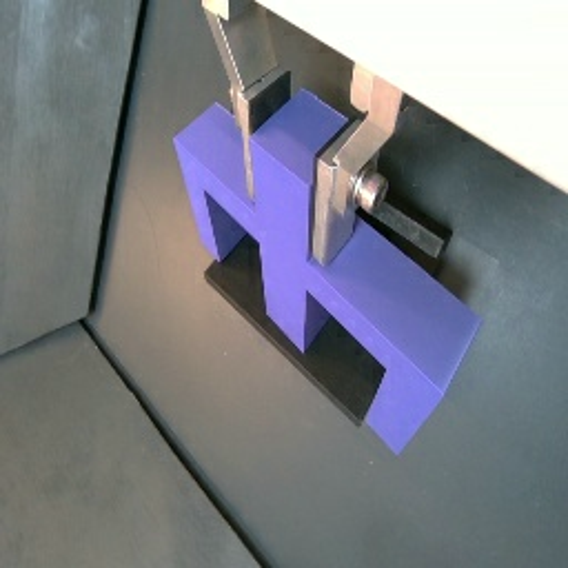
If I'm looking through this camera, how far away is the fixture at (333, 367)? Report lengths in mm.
196 mm

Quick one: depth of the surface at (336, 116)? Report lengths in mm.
133 mm

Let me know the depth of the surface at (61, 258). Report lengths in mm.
330 mm

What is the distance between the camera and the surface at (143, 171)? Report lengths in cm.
30.2 cm

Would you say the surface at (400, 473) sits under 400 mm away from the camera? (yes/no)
Yes

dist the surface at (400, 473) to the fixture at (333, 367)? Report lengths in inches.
2.8 in

